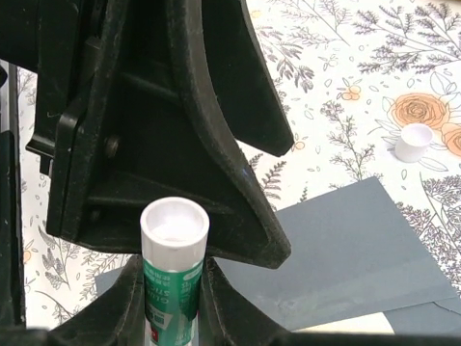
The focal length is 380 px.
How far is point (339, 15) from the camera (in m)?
0.36
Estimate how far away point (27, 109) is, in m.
0.40
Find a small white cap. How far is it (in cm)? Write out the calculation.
Pixel: (417, 136)
Edge pixels: (407, 162), (421, 124)
Span in the image = √((421 - 407)² + (162 - 124)²) = 40 px
True span ≈ 2.7 cm
Distance from the camera = focal length × true span / span in the image = 380 × 2.7 / 40 = 25.6 cm
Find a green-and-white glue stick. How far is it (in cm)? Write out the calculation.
Pixel: (173, 223)
Edge pixels: (145, 279), (200, 279)
Span in the image = 200 - 145 = 55 px
True span ≈ 1.7 cm
Distance from the camera = focal length × true span / span in the image = 380 × 1.7 / 55 = 11.7 cm
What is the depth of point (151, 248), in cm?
10.8
